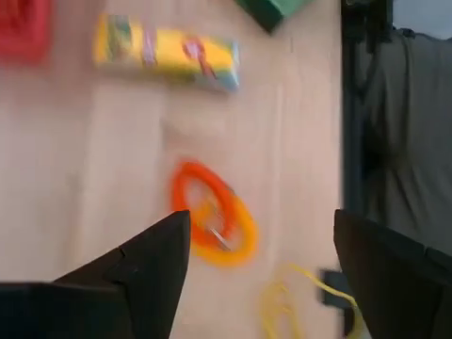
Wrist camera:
Input: Where does the small yellow crayon box at (167, 52) sit laterally compared with the fingertips?
A: left by 0.05 m
B: right by 0.05 m
Output: A
Input: How much more must the gripper move forward for its fingers to be level with the small yellow crayon box at (167, 52)?
A: 0.06 m
B: 0.20 m
C: 0.03 m
D: 0.11 m
Output: D
Input: From the camera's perspective on the wrist, up or down to point at the small yellow crayon box at (167, 52)?
A: up
B: down
Output: A
